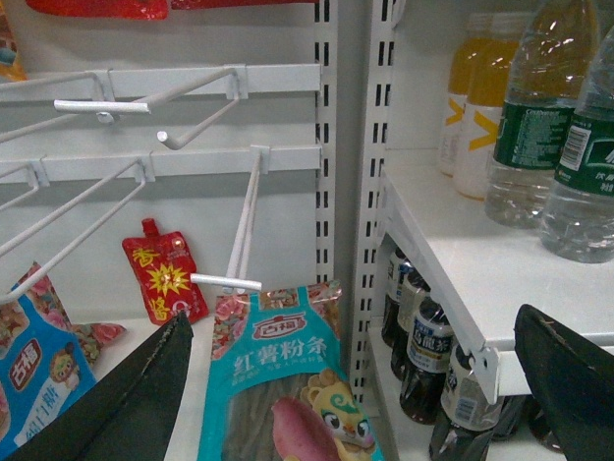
Locate the small red pouch with one point. <161, 272>
Give a pixel on a teal snack bag, and its distance along the optical axis in millimeters. <288, 390>, 445 millimetres
